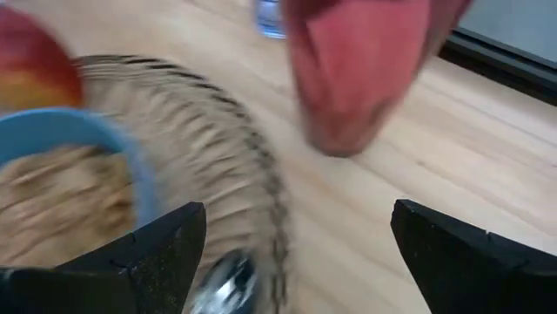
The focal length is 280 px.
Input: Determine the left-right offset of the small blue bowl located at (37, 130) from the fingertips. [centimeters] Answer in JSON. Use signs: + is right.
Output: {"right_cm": -16.1}
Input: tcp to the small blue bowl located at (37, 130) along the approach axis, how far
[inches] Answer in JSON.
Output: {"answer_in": 3.0}
